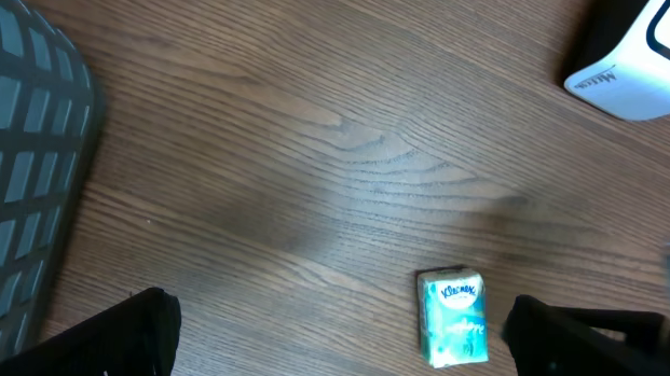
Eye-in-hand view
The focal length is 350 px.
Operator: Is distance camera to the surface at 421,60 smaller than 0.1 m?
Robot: No
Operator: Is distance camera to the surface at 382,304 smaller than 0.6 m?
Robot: Yes
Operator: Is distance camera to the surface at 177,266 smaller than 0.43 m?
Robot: Yes
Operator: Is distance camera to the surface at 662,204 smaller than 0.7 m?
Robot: Yes
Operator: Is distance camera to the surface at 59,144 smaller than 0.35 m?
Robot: Yes
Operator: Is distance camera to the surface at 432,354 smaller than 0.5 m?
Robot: Yes
